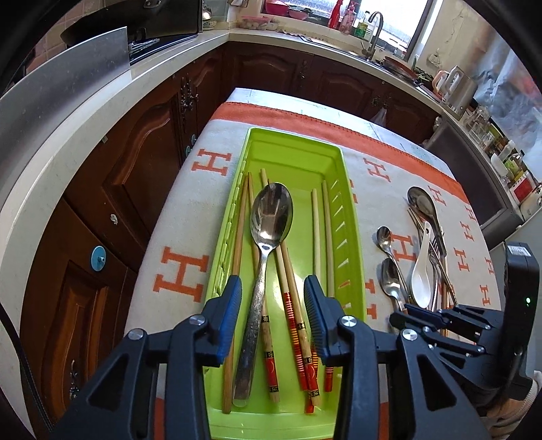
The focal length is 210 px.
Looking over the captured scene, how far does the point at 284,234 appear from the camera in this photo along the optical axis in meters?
0.191

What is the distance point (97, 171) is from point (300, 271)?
279 millimetres

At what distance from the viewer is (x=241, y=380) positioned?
132 millimetres

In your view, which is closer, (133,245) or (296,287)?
(296,287)

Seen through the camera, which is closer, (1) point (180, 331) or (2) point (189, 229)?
(1) point (180, 331)

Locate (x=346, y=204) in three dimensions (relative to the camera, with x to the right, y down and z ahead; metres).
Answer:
(0.078, -0.026, 0.203)

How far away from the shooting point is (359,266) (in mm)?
159

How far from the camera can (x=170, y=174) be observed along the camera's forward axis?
47.5 centimetres

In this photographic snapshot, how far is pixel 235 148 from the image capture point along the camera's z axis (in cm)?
27.2

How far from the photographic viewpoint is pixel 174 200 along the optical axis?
21.2cm

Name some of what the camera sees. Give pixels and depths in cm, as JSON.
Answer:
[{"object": "big spoon", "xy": [268, 237], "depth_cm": 18.8}, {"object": "chopsticks", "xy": [295, 305], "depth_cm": 17.1}, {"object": "tray", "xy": [349, 217], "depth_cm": 19.2}]

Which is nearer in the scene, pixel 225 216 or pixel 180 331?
pixel 180 331

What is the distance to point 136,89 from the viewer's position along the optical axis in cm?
19.7

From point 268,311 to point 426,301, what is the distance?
7.62 inches

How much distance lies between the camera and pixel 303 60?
24.54 inches

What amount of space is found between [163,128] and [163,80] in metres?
0.127

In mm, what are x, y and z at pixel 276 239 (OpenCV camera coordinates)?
(6, 9, 188)

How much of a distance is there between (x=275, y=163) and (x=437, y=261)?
0.277 metres
